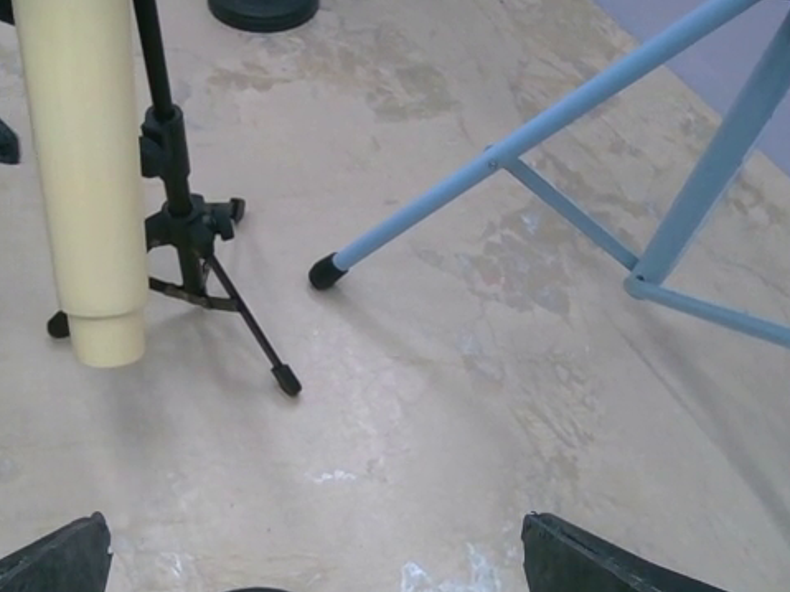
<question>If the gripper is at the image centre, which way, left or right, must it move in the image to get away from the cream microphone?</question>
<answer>Right</answer>
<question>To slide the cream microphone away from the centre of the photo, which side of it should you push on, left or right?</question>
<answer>Right</answer>
